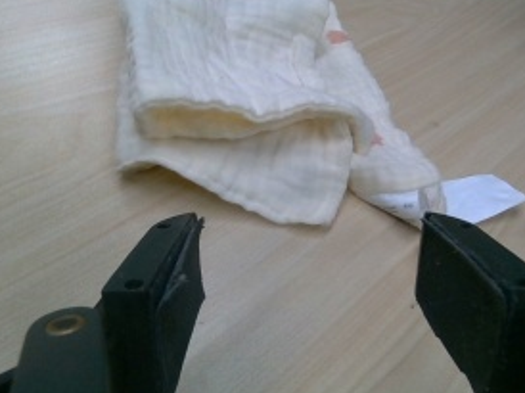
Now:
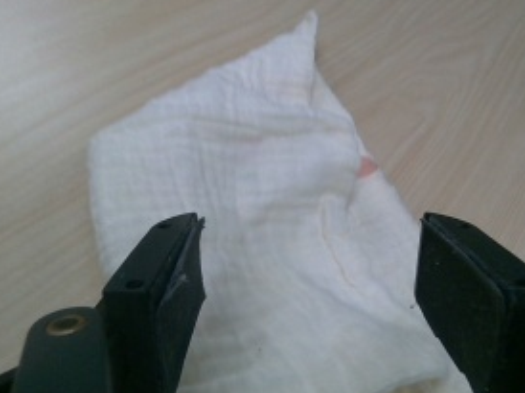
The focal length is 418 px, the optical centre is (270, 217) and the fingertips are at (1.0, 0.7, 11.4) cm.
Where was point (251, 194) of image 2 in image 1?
[238, 15]
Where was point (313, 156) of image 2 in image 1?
out of view
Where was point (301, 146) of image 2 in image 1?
out of view
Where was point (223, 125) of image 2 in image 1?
out of view
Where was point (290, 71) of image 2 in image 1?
out of view
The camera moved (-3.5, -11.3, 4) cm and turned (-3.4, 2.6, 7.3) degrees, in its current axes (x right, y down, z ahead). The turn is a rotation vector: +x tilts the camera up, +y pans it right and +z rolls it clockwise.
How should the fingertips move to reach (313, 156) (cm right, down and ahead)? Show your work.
Same point in image 1: out of view, so can't triangulate
Estimated depth ≈ 21.5 cm
Right of the camera = (x - centre x) * depth / focal length = (313 - 270) * 21.5 / 418 = 2.2 cm
Down from the camera = (y - centre y) * depth / focal length = (156 - 217) * 21.5 / 418 = -3.1 cm
From the fingertips = (right, down, depth) - fingertips = (2.2, -3.1, 21.5) - (1.0, 0.7, 11.4) = (1.2, -3.8, 10.1) cm
If I closed now, would that point be between the fingertips? no
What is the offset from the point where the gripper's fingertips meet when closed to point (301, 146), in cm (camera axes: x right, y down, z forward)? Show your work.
Same point in image 1: out of view, so can't triangulate
Estimated depth ≈ 21.7 cm
Right of the camera = (x - centre x) * depth / focal length = (301 - 270) * 21.7 / 418 = 1.6 cm
Down from the camera = (y - centre y) * depth / focal length = (146 - 217) * 21.7 / 418 = -3.7 cm
From the fingertips = (right, down, depth) - fingertips = (1.6, -3.7, 21.7) - (1.0, 0.7, 11.4) = (0.6, -4.4, 10.3) cm
If I closed now, would that point be between the fingertips? no
